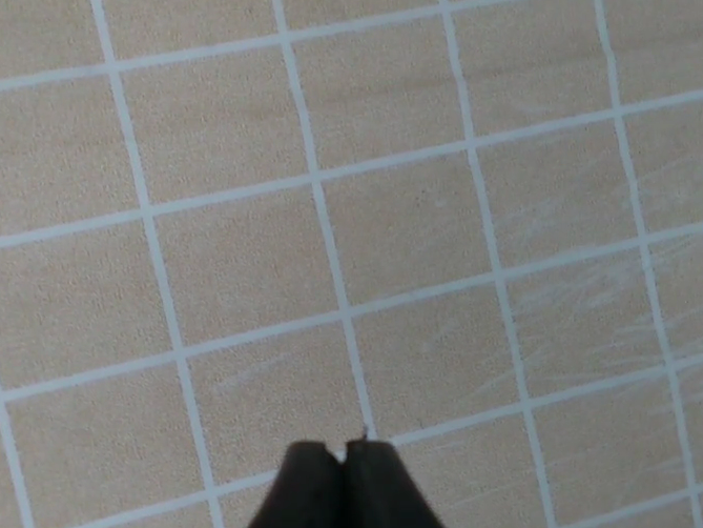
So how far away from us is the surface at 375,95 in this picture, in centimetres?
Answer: 26.7 centimetres
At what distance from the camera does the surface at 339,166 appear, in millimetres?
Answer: 265 millimetres
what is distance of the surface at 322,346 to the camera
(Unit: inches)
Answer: 10.4 inches
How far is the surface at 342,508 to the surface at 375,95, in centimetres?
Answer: 18.5 centimetres
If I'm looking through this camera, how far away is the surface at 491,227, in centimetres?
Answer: 27.7 centimetres
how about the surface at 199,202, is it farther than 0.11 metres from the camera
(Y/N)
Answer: Y
